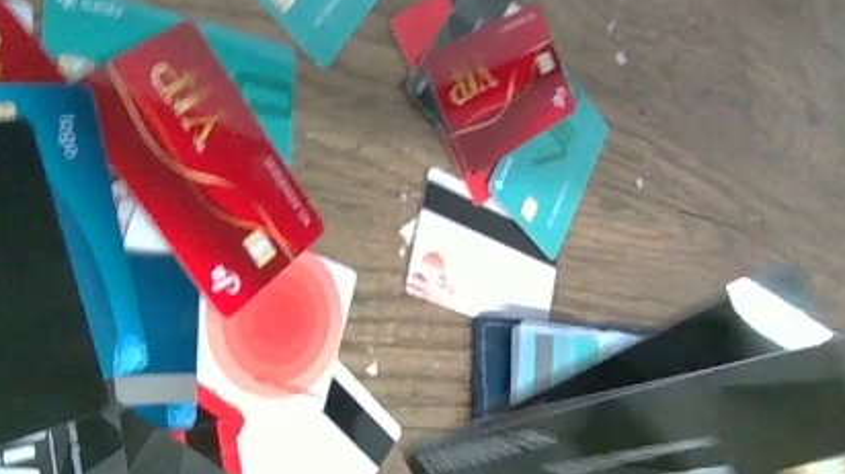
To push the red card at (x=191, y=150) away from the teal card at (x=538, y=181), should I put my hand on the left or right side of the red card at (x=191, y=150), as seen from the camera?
right
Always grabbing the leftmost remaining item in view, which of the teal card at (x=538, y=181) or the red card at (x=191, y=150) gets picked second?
the teal card
